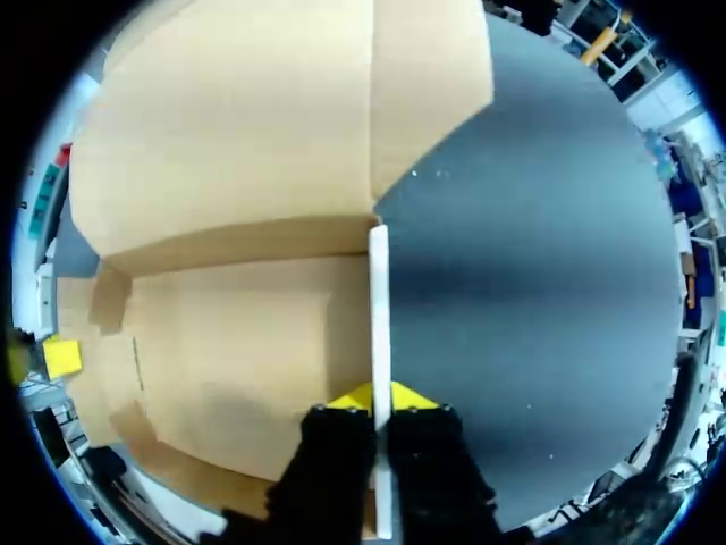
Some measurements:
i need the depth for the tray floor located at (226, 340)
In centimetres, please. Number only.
10.9
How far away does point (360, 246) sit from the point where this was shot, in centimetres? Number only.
10.3
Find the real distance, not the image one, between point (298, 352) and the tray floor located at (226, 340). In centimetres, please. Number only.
4.5
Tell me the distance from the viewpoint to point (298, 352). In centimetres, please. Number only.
11.0
